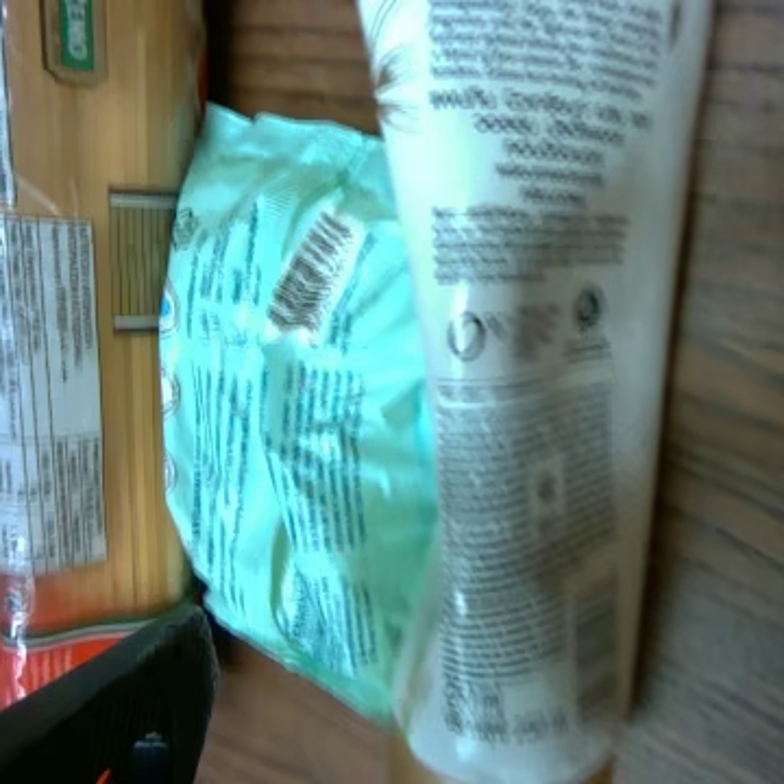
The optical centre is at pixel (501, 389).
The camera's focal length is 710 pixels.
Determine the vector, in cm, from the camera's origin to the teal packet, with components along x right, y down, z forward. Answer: -4.3, 0.5, 14.9
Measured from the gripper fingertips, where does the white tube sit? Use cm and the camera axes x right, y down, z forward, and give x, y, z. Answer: 0.6, -7.9, 0.8
